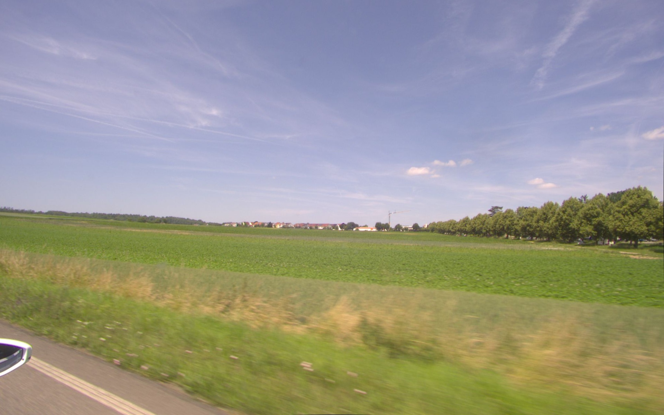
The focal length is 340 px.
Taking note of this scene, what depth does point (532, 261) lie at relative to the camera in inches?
1370

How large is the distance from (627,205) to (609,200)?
13938mm

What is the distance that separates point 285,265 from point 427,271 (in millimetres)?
10722

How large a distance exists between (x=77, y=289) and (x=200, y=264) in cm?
1964

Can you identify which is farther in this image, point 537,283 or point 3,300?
point 537,283

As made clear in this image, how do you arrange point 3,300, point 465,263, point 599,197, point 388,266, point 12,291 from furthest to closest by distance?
point 599,197 > point 465,263 > point 388,266 > point 12,291 > point 3,300

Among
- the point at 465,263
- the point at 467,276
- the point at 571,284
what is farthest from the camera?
the point at 465,263

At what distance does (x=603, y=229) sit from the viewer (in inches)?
2959

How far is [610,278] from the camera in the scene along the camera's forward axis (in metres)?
22.1

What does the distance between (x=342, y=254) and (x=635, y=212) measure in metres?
61.0

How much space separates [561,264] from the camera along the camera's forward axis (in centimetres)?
3212

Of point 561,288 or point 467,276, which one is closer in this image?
point 561,288

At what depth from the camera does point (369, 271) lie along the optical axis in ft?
77.9

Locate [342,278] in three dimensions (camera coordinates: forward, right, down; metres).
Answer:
(20.03, 0.58, 3.64)

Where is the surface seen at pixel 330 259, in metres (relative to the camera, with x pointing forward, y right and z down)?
(31.71, -0.23, 4.14)

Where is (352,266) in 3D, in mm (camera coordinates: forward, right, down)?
(26273, 1582, 3888)

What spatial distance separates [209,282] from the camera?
15.1 meters

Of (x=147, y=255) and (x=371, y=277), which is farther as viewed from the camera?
(x=147, y=255)

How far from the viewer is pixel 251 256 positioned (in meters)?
33.8

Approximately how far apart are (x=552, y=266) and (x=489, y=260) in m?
5.91

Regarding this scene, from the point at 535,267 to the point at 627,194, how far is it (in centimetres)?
5578

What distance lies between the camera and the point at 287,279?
17.8 m

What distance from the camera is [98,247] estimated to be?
1569 inches
